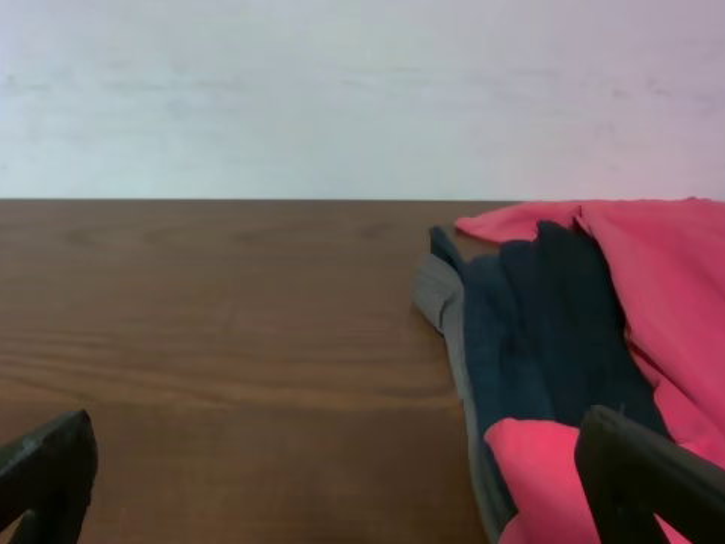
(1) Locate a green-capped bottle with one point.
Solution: Not visible
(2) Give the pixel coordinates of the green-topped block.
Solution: Not found
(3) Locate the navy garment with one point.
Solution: (x=549, y=327)
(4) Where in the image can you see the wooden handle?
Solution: Not in this picture
